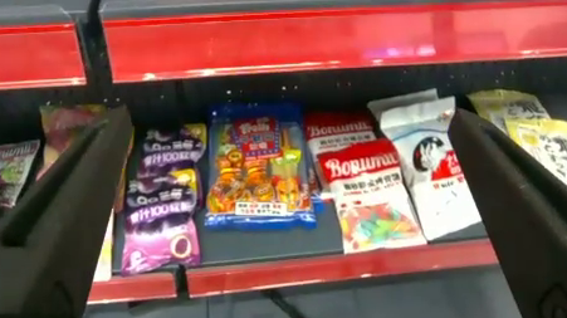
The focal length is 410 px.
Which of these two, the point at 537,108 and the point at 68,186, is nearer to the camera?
the point at 68,186

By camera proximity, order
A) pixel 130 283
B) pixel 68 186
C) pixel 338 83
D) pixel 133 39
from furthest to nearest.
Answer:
pixel 338 83, pixel 130 283, pixel 133 39, pixel 68 186

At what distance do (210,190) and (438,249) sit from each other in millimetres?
349

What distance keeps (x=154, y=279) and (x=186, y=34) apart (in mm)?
373

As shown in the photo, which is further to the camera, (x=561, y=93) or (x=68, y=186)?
(x=561, y=93)

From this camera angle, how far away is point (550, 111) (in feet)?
2.601

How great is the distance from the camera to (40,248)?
0.075 m

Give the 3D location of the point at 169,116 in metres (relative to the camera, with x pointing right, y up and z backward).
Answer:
(-0.201, 0.075, -0.707)

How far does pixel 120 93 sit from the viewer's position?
26.79 inches

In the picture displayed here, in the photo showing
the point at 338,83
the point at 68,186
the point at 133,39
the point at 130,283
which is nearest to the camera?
the point at 68,186

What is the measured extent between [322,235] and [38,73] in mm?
431

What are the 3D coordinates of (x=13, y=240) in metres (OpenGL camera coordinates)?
(-0.052, -0.016, -0.077)

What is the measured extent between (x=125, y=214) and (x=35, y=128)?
0.284 metres

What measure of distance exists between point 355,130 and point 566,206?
614mm

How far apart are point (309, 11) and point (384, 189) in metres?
0.393

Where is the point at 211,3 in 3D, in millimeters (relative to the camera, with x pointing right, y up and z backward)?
(-52, 114, -290)

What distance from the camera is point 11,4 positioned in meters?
0.284

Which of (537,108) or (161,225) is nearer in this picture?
(161,225)

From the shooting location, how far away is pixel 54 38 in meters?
0.287

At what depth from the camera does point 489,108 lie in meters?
0.765

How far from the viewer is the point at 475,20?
0.322m

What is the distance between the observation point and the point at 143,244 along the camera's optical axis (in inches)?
22.24

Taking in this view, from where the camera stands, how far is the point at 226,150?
2.121ft
